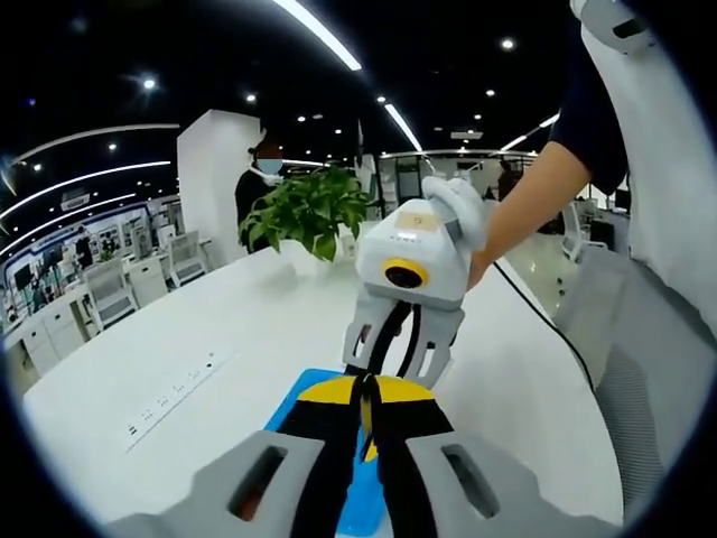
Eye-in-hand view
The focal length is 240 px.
The depth at the potted plant seen at (x=308, y=212) is 59.9 cm.
Of the pair point (x=192, y=371) and point (x=539, y=178), the one farther out is point (x=192, y=371).
Point (x=207, y=194) sits 245.5 cm from the camera.
